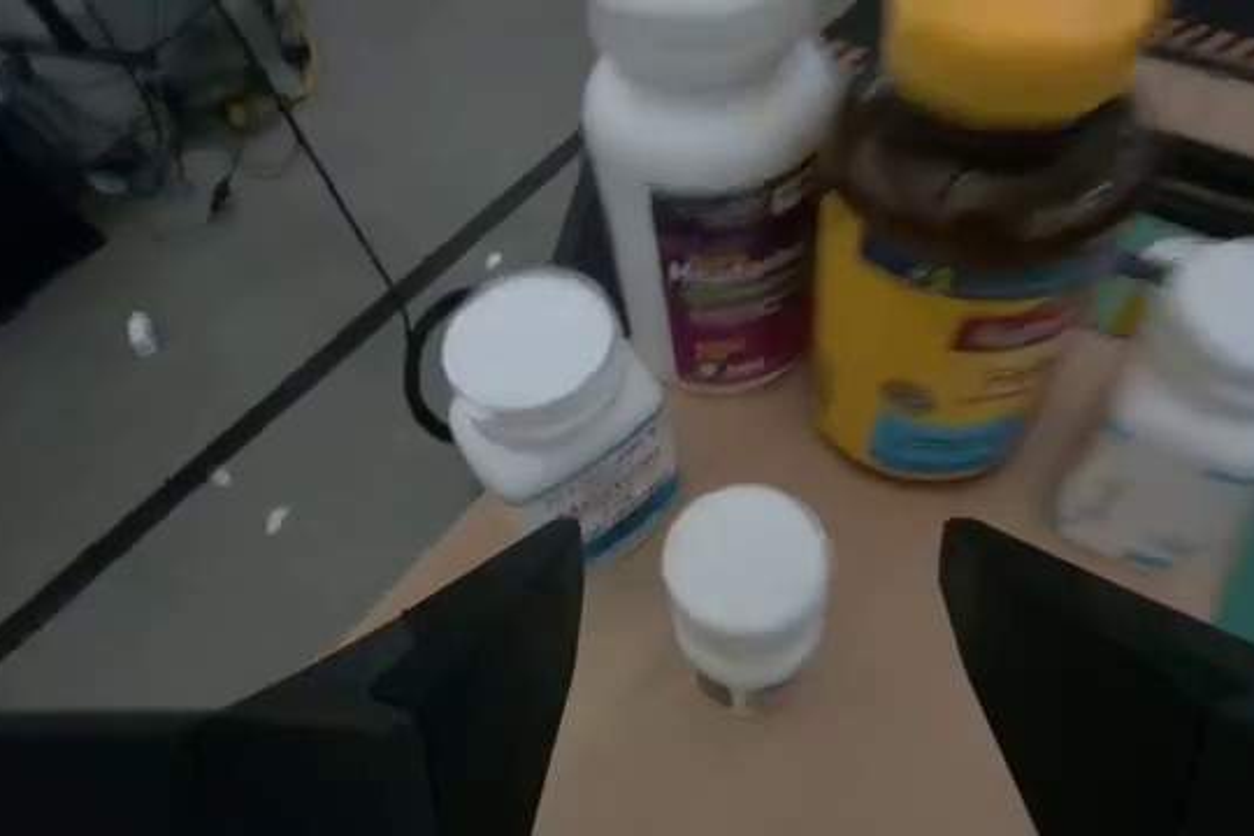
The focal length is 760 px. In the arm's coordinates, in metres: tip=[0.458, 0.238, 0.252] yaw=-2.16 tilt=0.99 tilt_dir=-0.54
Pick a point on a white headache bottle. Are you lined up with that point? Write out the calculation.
White headache bottle: at (714, 84)
Spot straight below the gripper: (768, 691)
Error right in the picture ≈ -0.005 m
Error up in the picture ≈ 0.111 m
Picture right, in the arm's axes = (cos(yaw), sin(yaw)) = (cos(-2.16), sin(-2.16)) = (-0.556, -0.831)
Picture up, in the arm's axes = (-sin(yaw), cos(yaw)) = (0.831, -0.556)
Move = error right · picture right + error up · picture up = -0.005 · (-0.556, -0.831) + 0.111 · (0.831, -0.556) = (0.095, -0.058) m
Target = tip + move = (0.458, 0.238) + (0.095, -0.058) = (0.553, 0.180) m
Length of the move = √(0.095² + (-0.058)²) = 0.111 m
Lined up (within 0.02 m)? 0.111 ≥ 0.02, so no
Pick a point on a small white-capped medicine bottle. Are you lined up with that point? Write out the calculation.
Small white-capped medicine bottle: at (744, 544)
Spot straight below the gripper: (768, 691)
Error right in the picture ≈ -0.004 m
Error up in the picture ≈ 0.022 m
Picture right, in the arm's axes = (cos(yaw), sin(yaw)) = (cos(-2.16), sin(-2.16)) = (-0.556, -0.831)
Picture up, in the arm's axes = (-sin(yaw), cos(yaw)) = (0.831, -0.556)
Move = error right · picture right + error up · picture up = -0.004 · (-0.556, -0.831) + 0.022 · (0.831, -0.556) = (0.021, -0.009) m
Target = tip + move = (0.458, 0.238) + (0.021, -0.009) = (0.479, 0.229) m
Length of the move = √(0.021² + (-0.009)²) = 0.023 m
Lined up (within 0.02 m)? 0.023 ≥ 0.02, so no
